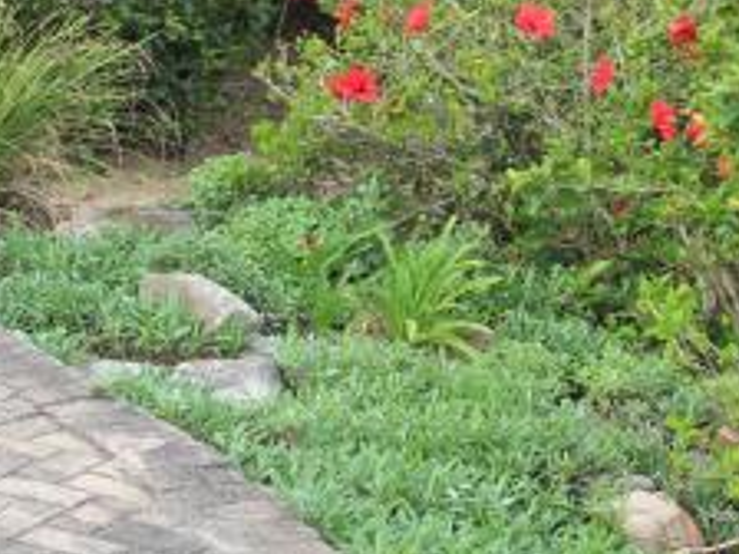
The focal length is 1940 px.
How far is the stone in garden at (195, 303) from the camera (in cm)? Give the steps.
Endpoints: (145, 275), (262, 327)
Physical span ~ 33.8 cm
Span in the image = sqrt((262 - 145)**2 + (327 - 275)**2) = 128 px
Depth = focal length * physical span / span in the image = 1940 * 33.8 / 128 = 512.3 cm
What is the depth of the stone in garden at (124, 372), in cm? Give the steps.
Endpoints: (87, 367), (154, 367)
Physical span ~ 15.9 cm
Span in the image = 154 - 87 = 67 px
Depth = focal length * physical span / span in the image = 1940 * 15.9 / 67 = 460.4 cm
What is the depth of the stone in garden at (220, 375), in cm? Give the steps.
Endpoints: (171, 376), (281, 376)
Physical span ~ 26.6 cm
Span in the image = 281 - 171 = 110 px
Depth = focal length * physical span / span in the image = 1940 * 26.6 / 110 = 469.1 cm
